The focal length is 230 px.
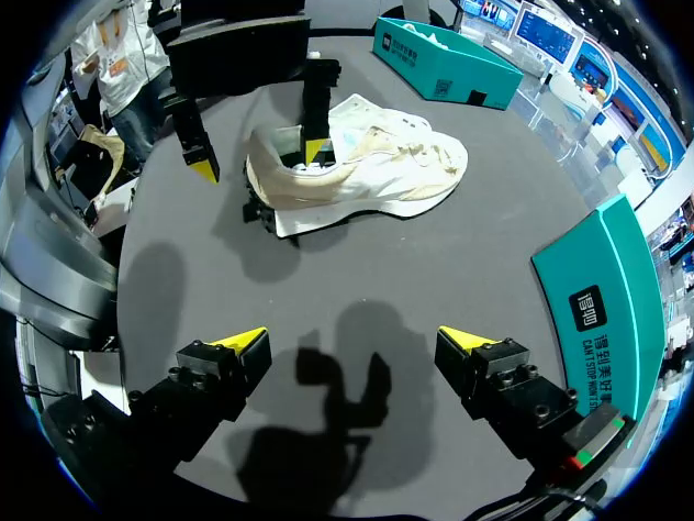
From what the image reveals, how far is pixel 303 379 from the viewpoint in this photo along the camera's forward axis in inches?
8.20

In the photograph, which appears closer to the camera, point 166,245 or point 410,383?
point 410,383

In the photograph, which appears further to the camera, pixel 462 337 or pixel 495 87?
pixel 495 87

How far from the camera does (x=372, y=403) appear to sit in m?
0.202

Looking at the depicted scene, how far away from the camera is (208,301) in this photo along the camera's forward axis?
23.0 cm

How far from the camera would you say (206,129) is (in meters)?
0.343

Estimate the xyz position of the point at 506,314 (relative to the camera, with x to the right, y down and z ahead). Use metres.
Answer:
(0.203, 0.072, 0.241)

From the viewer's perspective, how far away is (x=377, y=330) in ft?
0.759

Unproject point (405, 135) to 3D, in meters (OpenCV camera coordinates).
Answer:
(0.060, -0.126, 0.207)

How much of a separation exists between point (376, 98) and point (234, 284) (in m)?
0.436

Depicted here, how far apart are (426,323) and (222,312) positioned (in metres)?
0.224

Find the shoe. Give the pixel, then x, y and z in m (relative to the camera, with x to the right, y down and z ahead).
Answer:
[381,161], at (0.034, -0.098, 0.214)

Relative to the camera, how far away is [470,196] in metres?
0.307

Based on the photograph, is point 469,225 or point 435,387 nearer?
point 435,387

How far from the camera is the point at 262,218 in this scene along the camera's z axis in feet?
0.895

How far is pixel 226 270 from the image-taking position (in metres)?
0.245

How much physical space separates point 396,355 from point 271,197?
0.209 metres

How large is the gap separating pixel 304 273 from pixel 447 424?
0.774ft
